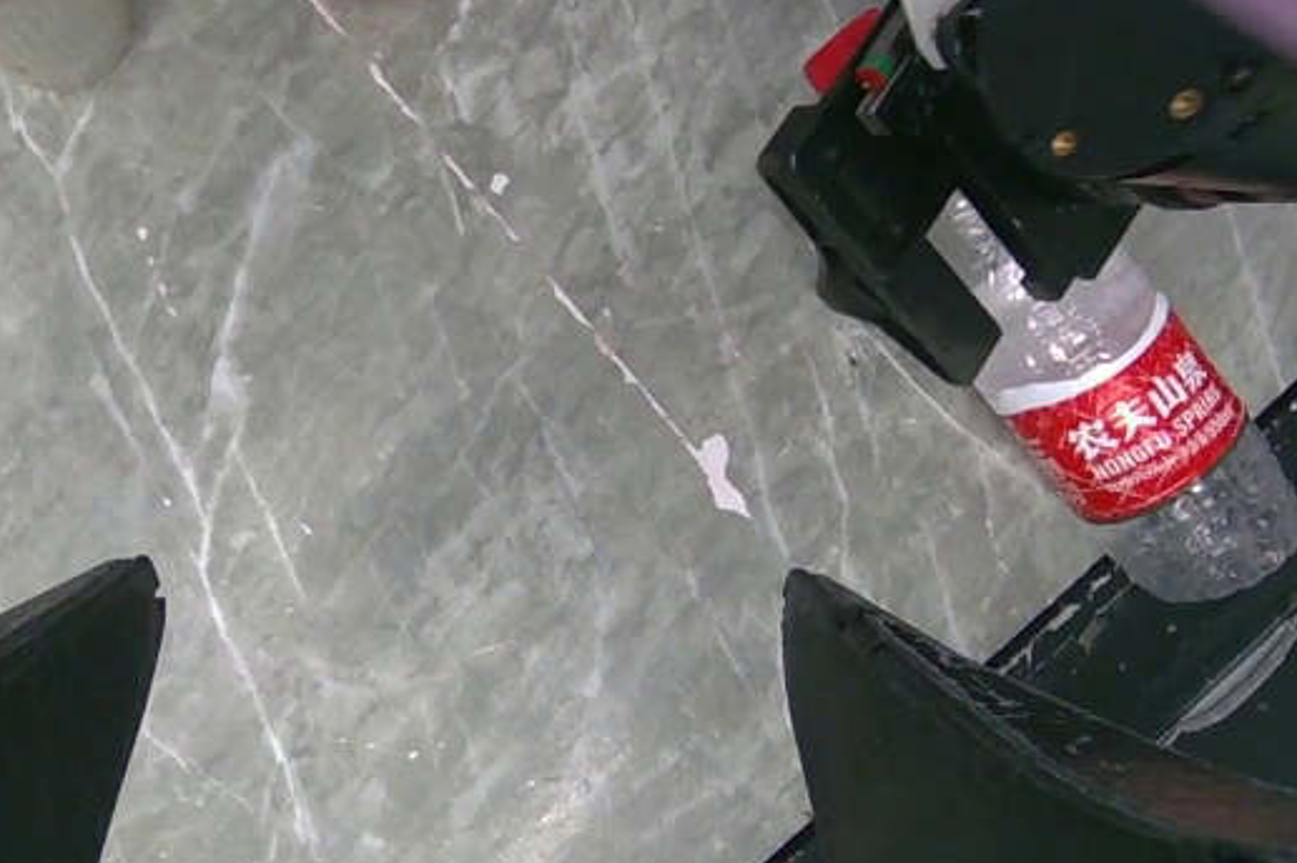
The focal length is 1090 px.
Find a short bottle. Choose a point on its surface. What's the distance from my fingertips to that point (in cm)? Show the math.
Where the fingertips would meet: pixel (466, 590), depth ≈ 14.9 cm
Short bottle: pixel (1102, 382), depth ≈ 34.4 cm
Ahead = object depth − fingertip depth = 34.4 − 14.9 = 19.5 cm
Right of the fingertips ≈ 19.5 cm
Down from the fingertips ≈ -4.3 cm
Distance = √(ahead² + right² + down²) = √(19.5² + 19.5² + (-4.3)²) = 27.9 cm
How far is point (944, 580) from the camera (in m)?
0.41
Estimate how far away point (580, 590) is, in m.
0.40
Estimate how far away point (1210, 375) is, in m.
0.35
